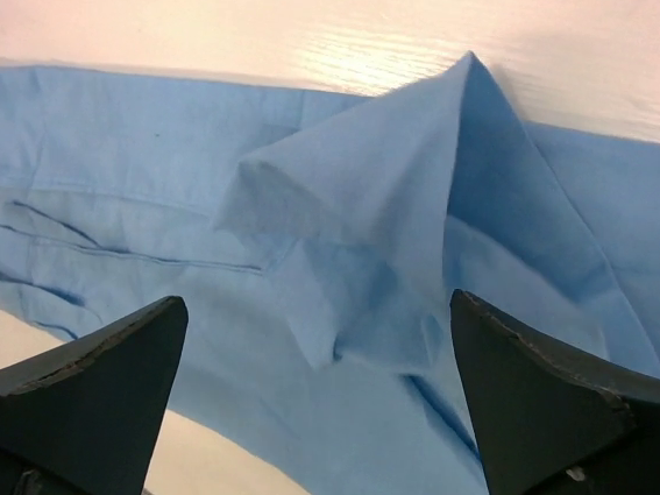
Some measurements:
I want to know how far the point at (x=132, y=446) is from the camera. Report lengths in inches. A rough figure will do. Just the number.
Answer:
4
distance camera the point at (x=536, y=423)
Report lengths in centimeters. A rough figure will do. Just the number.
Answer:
9
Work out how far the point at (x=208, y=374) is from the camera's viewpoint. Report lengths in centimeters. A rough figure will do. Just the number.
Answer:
36
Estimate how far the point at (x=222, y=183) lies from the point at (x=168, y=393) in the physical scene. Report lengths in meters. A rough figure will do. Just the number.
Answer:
0.19
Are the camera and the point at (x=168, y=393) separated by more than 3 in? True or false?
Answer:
true
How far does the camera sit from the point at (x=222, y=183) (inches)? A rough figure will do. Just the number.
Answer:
12
